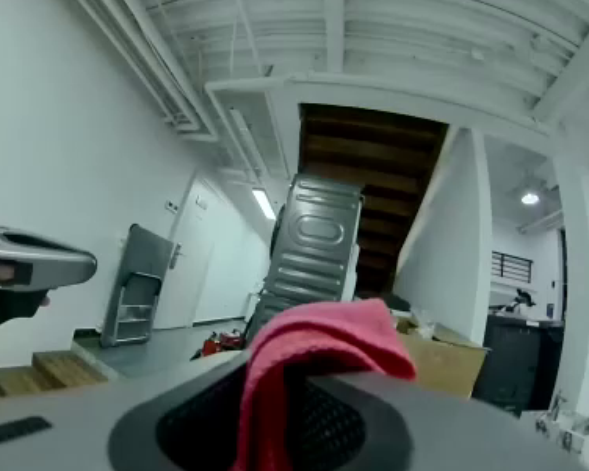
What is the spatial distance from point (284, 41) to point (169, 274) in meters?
2.645

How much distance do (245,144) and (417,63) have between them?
1800mm

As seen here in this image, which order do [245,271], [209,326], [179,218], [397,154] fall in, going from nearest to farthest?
[397,154], [179,218], [209,326], [245,271]

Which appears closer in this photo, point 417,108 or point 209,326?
point 417,108

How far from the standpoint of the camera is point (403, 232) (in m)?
2.501

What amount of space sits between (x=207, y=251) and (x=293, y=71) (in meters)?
2.605

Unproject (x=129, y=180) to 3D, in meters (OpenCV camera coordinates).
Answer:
(-1.489, -0.509, 1.828)

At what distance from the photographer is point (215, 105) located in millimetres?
1836

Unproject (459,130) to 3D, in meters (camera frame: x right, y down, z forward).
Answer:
(1.426, -0.891, 1.745)

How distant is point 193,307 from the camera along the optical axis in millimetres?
3171

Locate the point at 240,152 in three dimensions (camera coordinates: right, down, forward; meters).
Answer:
(-0.594, -0.934, 2.521)

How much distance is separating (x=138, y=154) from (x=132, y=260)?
0.997 m

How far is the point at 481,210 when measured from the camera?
1370 millimetres

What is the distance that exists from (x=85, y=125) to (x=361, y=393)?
219.0 cm

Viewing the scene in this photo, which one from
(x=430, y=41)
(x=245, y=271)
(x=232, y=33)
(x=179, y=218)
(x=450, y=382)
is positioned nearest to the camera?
(x=450, y=382)

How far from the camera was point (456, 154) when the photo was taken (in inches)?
70.59

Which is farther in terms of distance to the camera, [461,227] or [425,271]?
[425,271]

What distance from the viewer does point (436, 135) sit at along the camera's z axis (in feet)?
5.937

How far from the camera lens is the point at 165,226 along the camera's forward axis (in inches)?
94.60

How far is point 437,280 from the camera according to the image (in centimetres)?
177.6

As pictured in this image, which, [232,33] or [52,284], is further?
[232,33]

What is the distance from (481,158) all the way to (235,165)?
2722 millimetres

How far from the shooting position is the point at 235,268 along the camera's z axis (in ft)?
14.131
